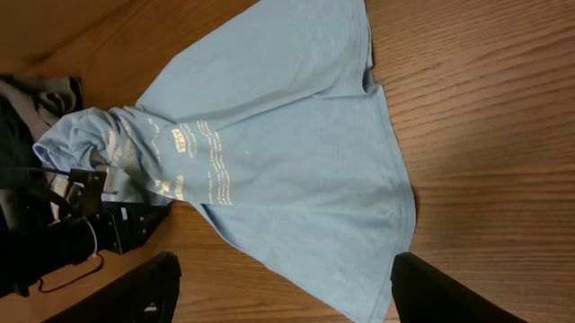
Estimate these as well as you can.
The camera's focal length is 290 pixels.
distance the point at 196,292 and the point at 142,74
Measure in centimetres.

~40.1 centimetres

Report the depth value at the point at 403,103. Measure in centimetres.

~32.4 centimetres

how far apart the point at 415,271 and the point at 567,231
Measure in centimetres.

~29.6 centimetres

Range to the point at 567,231 (centimetres)?

~26.7 centimetres

Estimate how far from the lens the point at 72,291 is. Measure in centimetres.

~71.6 centimetres

